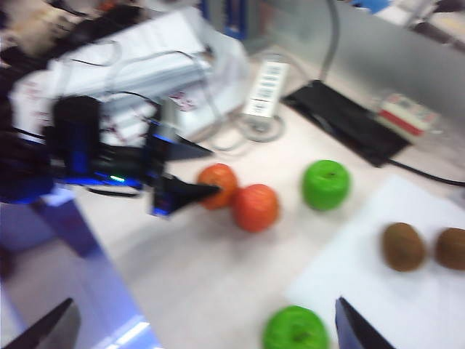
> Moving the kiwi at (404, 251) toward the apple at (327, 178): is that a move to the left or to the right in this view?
Left.
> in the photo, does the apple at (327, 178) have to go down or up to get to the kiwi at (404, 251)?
Down.
